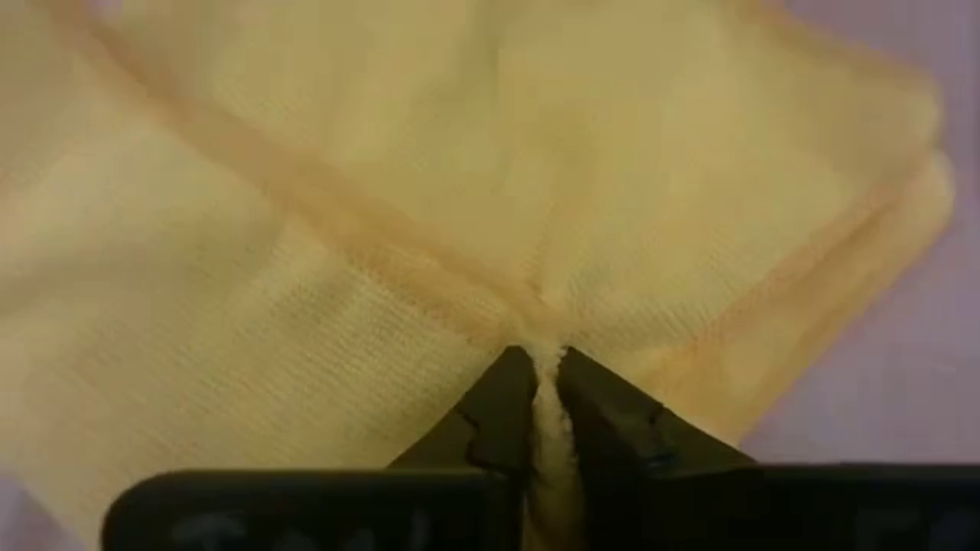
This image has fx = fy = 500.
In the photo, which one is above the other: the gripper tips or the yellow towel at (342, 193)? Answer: the yellow towel at (342, 193)
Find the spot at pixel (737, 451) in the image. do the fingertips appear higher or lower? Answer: higher
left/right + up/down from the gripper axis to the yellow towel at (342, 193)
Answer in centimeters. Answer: left by 4.6 and up by 3.3
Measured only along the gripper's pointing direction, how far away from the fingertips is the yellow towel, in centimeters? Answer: 2.3
